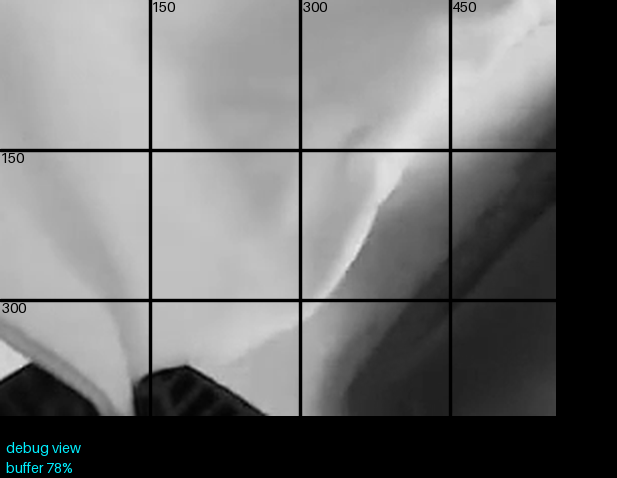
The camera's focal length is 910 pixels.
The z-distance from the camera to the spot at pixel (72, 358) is 13.0 cm.
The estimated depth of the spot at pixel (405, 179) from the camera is 23.2 cm.
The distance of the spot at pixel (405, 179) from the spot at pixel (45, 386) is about 13.2 cm.
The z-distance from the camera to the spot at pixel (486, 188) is 23.9 cm.
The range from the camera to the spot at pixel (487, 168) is 23.9 cm.
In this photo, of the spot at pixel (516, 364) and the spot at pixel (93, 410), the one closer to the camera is the spot at pixel (93, 410).
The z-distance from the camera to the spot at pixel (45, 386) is 12.0 cm.
